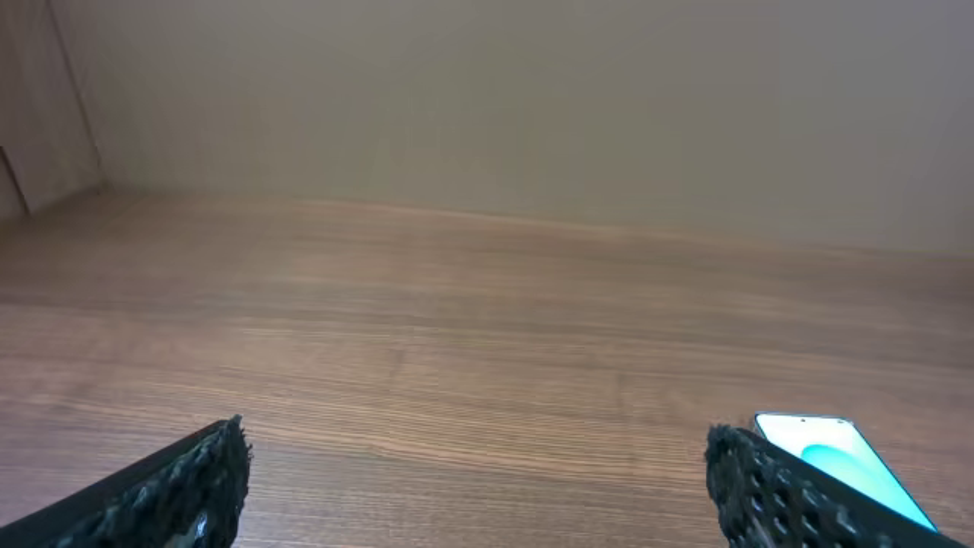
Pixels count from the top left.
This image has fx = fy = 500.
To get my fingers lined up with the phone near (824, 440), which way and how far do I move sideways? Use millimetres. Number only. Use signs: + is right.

223

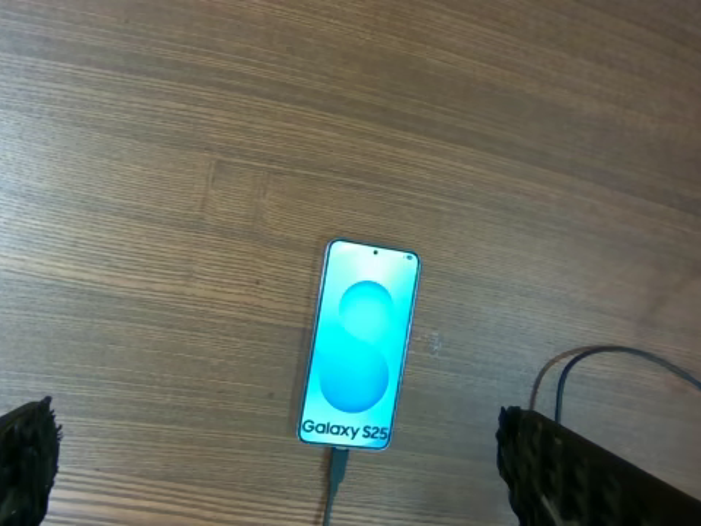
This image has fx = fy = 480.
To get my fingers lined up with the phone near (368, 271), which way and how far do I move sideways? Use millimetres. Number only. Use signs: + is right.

58

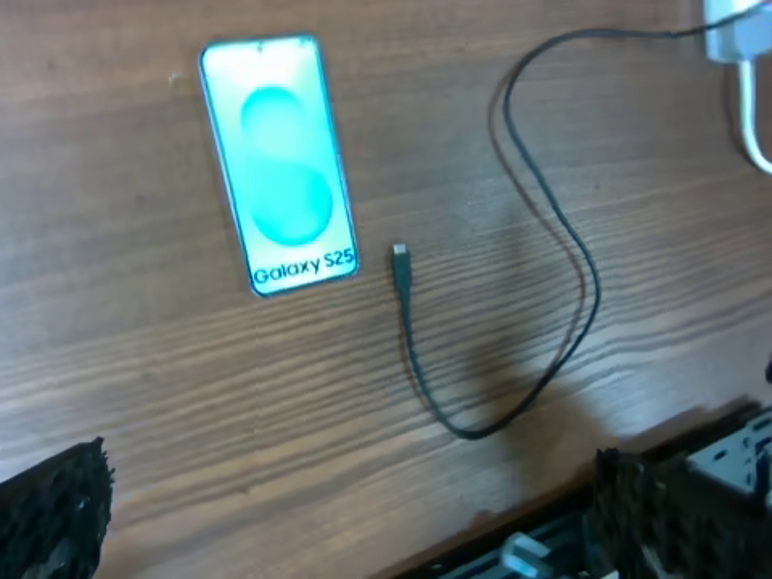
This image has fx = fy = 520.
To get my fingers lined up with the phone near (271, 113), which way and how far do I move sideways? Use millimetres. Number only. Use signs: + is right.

-54

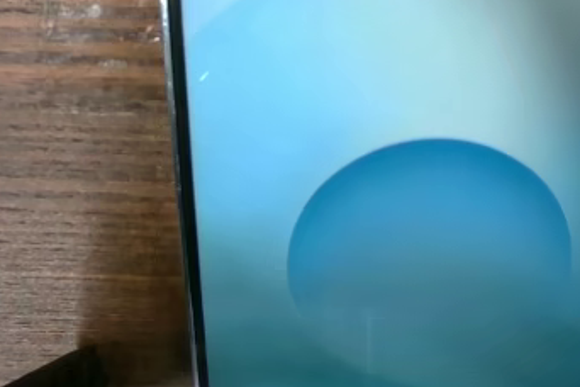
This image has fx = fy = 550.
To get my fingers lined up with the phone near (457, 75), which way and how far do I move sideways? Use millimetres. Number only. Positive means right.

11

